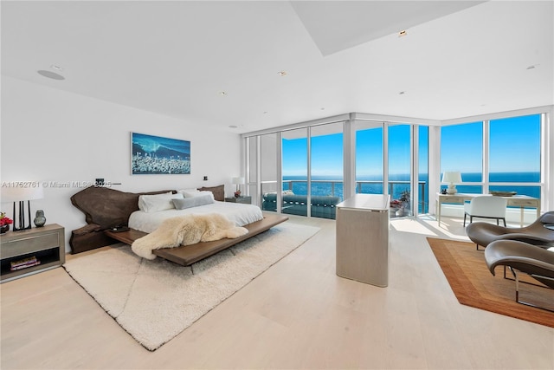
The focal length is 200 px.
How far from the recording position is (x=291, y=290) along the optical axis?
7.11ft

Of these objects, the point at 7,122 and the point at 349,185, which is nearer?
the point at 7,122

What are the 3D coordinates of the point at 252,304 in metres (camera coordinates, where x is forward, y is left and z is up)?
(1.94, 0.24, -1.15)

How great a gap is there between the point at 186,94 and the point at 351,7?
2.85 m

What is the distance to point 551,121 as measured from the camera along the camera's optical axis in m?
4.34

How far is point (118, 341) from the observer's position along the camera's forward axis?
151 cm

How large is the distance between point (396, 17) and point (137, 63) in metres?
2.83

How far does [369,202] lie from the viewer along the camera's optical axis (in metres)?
2.77

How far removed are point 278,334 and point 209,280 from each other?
1106 mm

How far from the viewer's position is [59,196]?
10.6ft

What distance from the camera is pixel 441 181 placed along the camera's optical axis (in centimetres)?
522

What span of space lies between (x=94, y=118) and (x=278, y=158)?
162 inches

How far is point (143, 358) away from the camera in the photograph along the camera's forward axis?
137cm

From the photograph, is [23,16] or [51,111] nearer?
[23,16]

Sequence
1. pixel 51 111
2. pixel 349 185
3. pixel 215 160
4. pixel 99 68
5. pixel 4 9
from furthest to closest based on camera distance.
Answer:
pixel 215 160 > pixel 349 185 > pixel 51 111 > pixel 99 68 > pixel 4 9

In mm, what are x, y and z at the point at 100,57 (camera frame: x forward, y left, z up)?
(2359, 2060, 1488)

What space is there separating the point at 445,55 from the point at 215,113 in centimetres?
395

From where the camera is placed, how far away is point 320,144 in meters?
5.55

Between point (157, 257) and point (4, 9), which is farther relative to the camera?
point (157, 257)

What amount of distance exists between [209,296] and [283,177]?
173 inches

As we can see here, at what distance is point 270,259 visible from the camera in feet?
9.52

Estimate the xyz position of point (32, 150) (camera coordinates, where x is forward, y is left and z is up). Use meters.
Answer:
(2.95, 3.57, 0.51)

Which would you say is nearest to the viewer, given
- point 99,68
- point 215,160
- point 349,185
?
point 99,68
